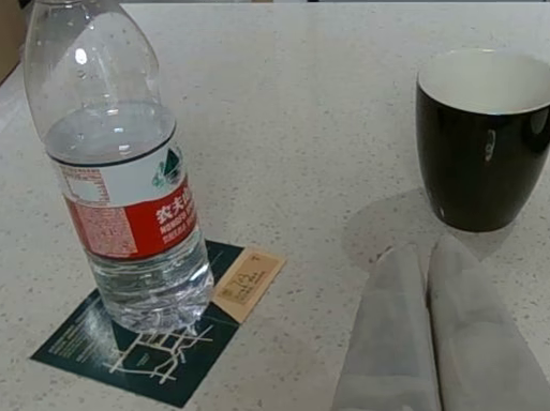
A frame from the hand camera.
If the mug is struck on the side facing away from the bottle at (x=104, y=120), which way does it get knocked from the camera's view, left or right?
left
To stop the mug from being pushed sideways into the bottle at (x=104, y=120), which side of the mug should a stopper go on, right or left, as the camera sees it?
left
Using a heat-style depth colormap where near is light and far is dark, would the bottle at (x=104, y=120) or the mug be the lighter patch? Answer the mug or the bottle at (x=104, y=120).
the bottle
